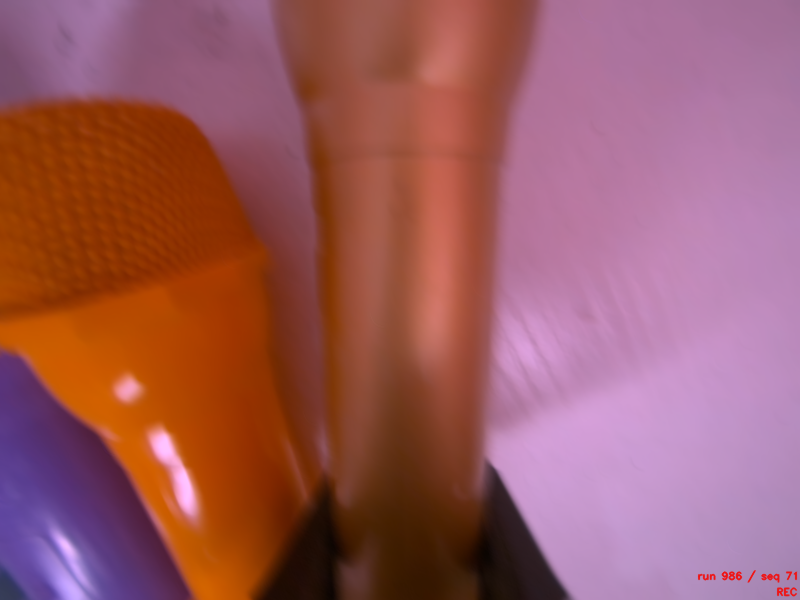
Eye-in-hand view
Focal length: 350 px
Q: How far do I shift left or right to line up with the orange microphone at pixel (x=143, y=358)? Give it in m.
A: Left 0.047 meters.
